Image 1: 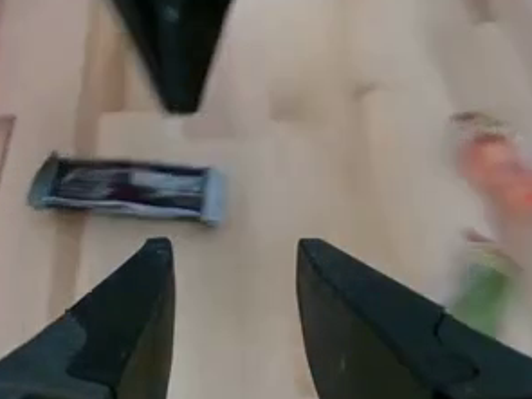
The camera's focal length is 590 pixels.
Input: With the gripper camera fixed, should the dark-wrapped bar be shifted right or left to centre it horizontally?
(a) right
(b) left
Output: (a) right
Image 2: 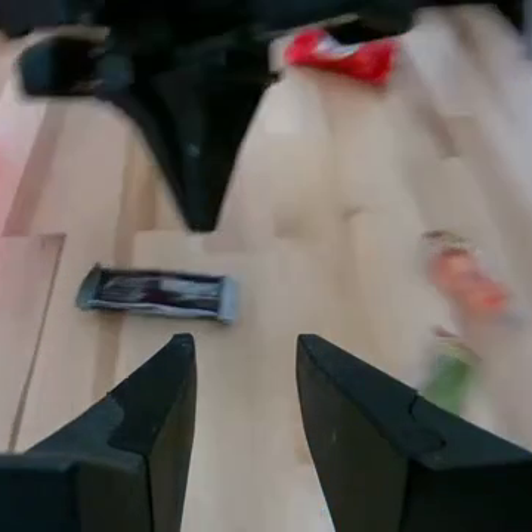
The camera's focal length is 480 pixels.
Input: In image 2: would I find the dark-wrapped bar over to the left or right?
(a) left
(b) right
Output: (a) left
